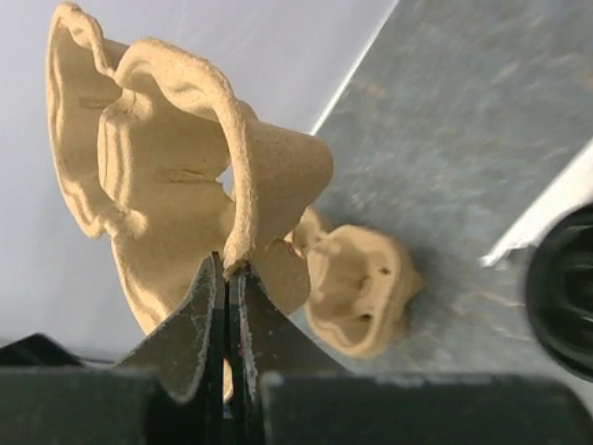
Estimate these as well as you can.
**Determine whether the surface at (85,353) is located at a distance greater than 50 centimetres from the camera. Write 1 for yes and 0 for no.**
1

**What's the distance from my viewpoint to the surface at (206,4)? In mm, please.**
Around 600 millimetres.

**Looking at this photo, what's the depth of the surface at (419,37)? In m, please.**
About 0.561 metres from the camera.

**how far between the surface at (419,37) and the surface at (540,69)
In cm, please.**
approx 15.3 centimetres

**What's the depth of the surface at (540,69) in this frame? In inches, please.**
About 17.4 inches.

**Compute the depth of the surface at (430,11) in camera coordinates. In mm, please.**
557 millimetres, roughly.

